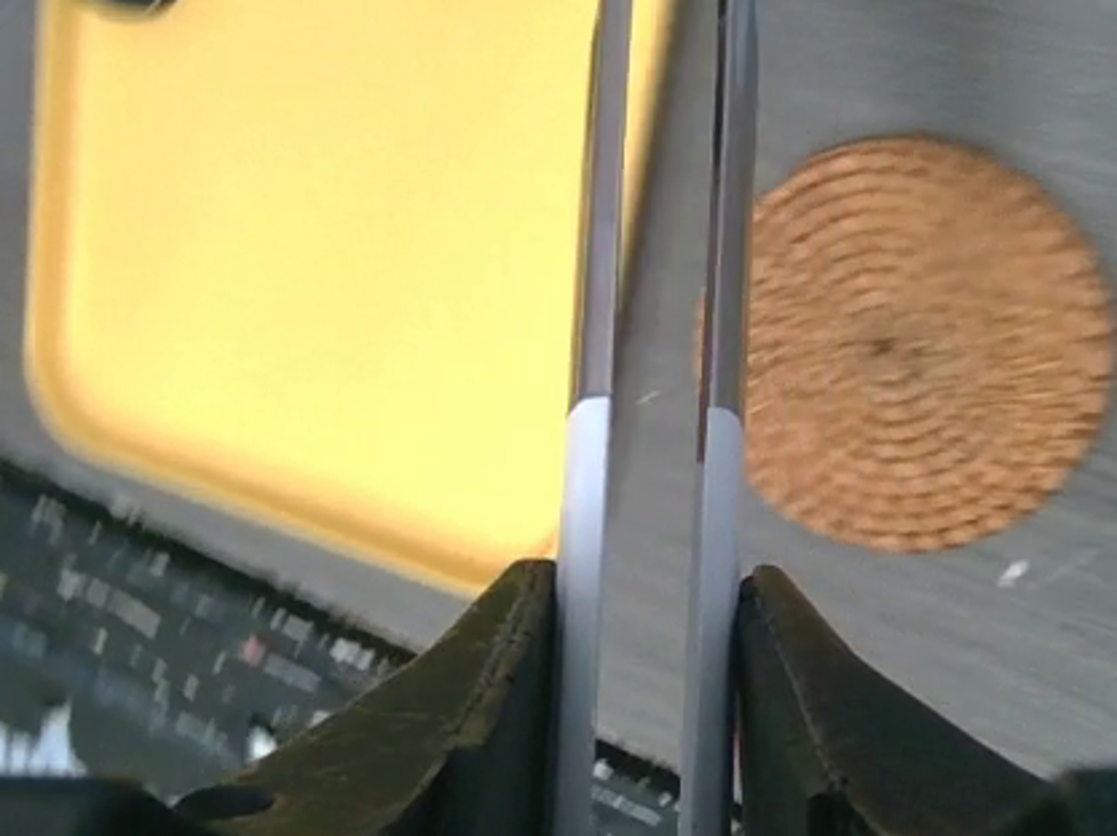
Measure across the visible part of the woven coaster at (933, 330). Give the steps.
True size ≈ 10.5 cm
Edges: (932, 140), (932, 550)
Size in the image = 550 - 140 = 410 px
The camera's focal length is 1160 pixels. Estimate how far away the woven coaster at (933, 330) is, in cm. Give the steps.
Depth = focal length * true size / size in the image = 1160 * 10.5 / 410 = 29.7 cm
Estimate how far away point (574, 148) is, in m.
0.325
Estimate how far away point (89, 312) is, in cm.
40.9
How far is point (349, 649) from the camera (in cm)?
39.4
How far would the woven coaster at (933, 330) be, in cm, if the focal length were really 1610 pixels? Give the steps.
Depth = focal length * true size / size in the image = 1610 * 10.5 / 410 = 41.2 cm
